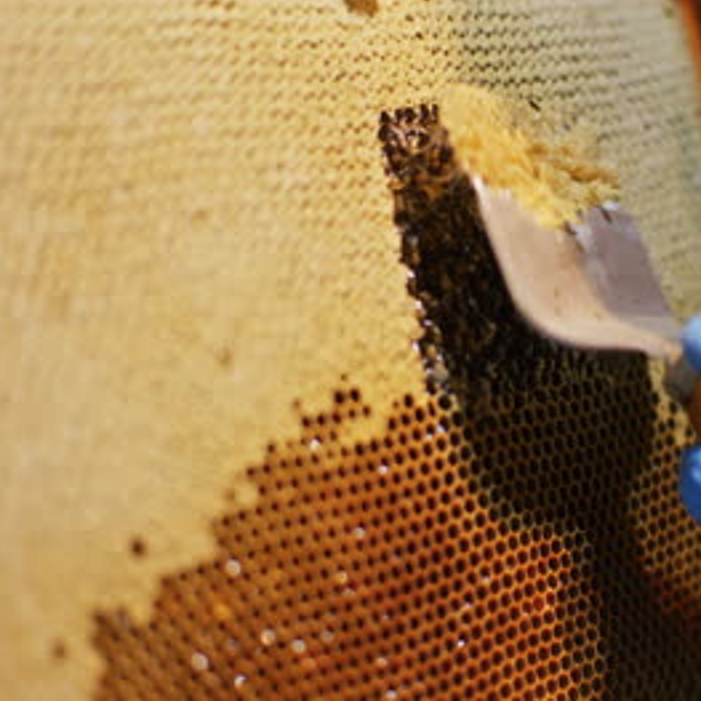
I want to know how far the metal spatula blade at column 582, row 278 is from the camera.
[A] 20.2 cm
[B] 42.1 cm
[B] 42.1 cm
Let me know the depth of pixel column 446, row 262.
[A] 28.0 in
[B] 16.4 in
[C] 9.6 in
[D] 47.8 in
[B] 16.4 in
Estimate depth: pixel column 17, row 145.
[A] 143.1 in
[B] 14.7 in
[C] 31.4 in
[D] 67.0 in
[B] 14.7 in
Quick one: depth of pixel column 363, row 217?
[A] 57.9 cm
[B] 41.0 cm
[B] 41.0 cm
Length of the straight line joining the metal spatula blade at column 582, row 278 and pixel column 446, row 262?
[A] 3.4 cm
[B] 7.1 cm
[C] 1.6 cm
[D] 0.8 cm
[A] 3.4 cm
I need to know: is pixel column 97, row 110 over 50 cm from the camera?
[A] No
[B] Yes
[A] No
